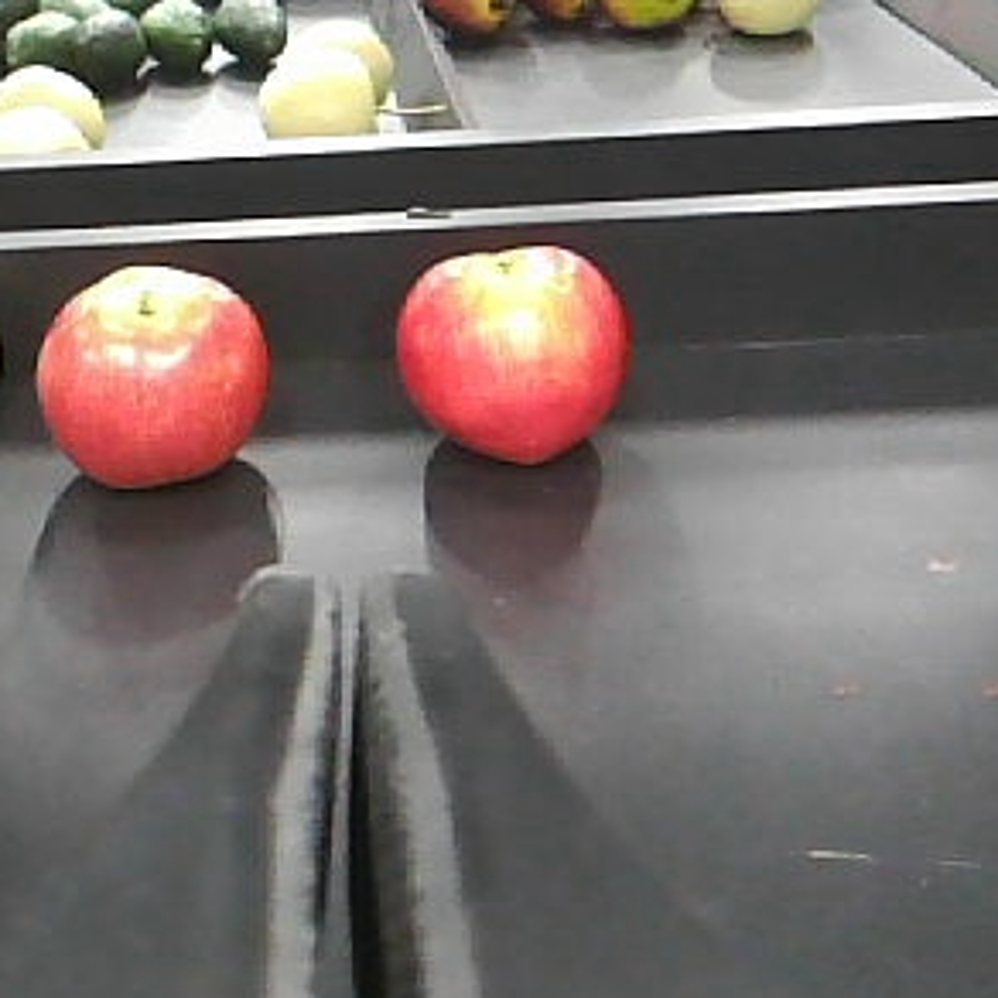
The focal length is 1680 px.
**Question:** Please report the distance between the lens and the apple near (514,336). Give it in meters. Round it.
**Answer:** Maybe 0.69 m.

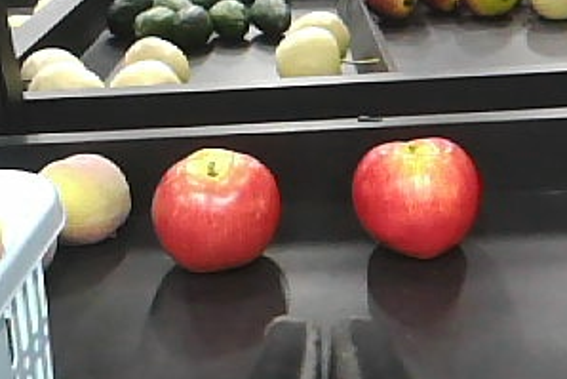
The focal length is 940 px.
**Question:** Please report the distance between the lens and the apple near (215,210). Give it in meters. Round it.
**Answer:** Maybe 0.69 m.

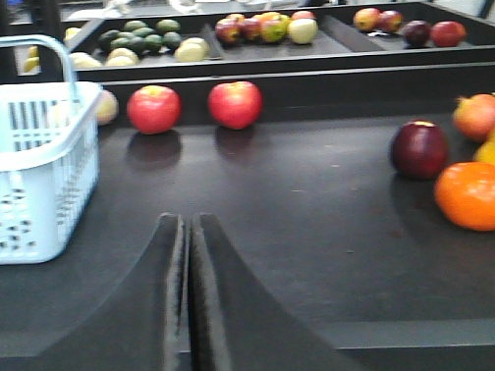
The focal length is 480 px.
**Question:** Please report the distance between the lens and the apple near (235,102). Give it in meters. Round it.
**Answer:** Maybe 0.88 m.

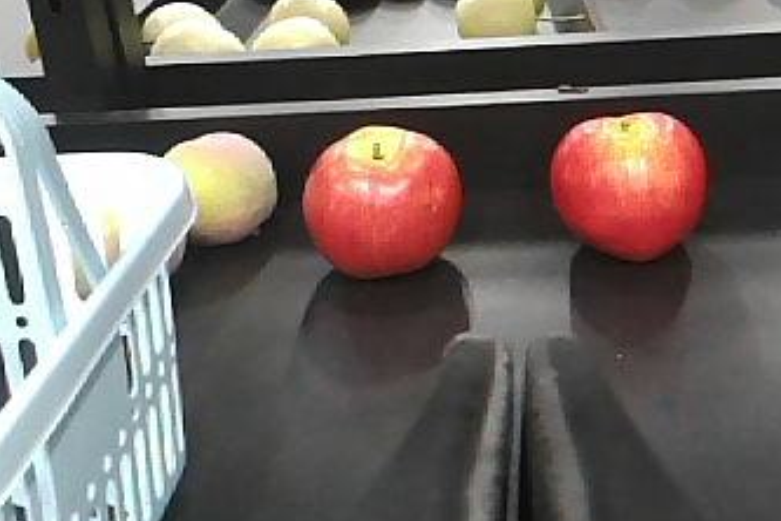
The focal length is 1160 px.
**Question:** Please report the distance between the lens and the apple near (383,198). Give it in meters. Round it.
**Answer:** Maybe 0.69 m.

